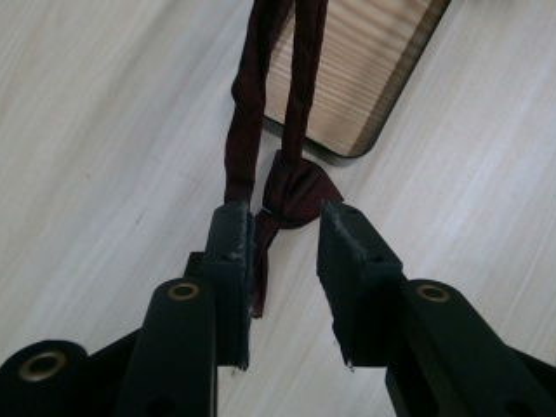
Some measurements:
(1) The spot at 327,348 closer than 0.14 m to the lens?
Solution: No
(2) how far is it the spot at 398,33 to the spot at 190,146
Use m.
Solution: 0.176 m
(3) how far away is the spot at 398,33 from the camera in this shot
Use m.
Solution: 0.285 m
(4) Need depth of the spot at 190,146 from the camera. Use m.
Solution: 0.278 m
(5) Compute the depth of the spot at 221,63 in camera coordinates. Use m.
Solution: 0.286 m
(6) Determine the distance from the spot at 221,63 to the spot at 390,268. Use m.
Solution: 0.251 m
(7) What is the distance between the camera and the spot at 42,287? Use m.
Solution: 0.263 m
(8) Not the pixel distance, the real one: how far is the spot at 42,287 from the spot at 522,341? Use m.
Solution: 0.342 m
